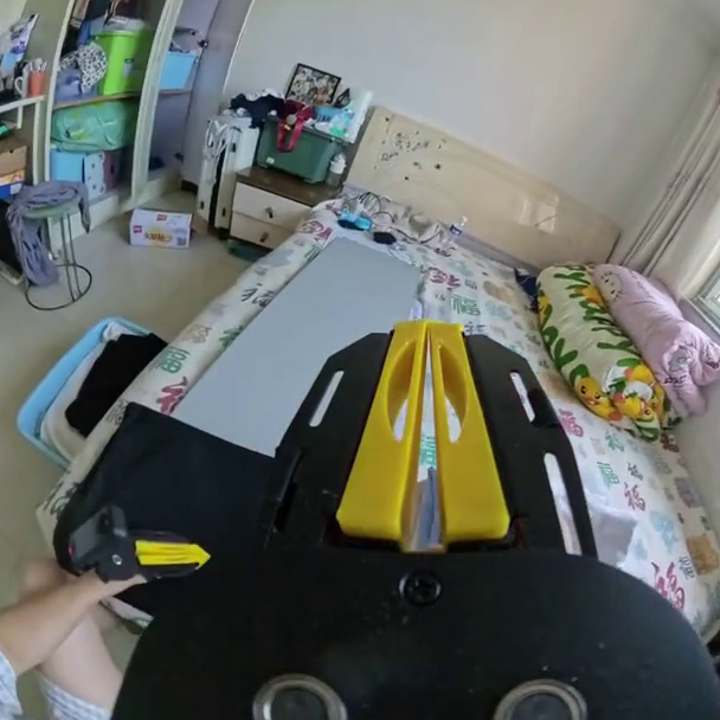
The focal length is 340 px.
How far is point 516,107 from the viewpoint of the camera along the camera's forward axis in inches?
73.71

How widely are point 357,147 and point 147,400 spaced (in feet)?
7.804

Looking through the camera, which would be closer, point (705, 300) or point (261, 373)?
point (261, 373)

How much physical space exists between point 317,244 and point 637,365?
1.710m

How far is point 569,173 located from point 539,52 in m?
0.998

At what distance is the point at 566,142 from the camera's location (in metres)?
1.911

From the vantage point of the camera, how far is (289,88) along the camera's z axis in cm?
220.5

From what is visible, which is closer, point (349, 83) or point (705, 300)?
point (705, 300)

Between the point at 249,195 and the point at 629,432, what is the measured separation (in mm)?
2748

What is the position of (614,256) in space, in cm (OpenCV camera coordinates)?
(211.0, -87.0, 219.3)

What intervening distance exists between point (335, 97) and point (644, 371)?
2.792 metres

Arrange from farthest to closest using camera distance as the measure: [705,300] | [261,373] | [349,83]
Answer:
[349,83], [705,300], [261,373]

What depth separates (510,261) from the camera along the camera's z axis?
8.082ft

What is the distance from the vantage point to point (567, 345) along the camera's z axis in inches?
57.65

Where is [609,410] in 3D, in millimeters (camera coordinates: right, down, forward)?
(1129, 253, 1252)

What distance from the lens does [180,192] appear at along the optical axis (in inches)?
114.14

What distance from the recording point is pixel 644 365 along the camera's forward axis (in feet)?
3.821

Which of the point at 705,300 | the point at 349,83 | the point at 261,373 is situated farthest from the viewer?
the point at 349,83

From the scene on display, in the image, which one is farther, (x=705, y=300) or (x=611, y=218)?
(x=611, y=218)

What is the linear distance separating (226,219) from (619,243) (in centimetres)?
326.2

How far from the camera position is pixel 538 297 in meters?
1.908

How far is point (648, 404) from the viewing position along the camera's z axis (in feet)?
3.846

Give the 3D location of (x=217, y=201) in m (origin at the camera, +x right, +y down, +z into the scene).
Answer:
(-1.154, -1.185, 2.361)
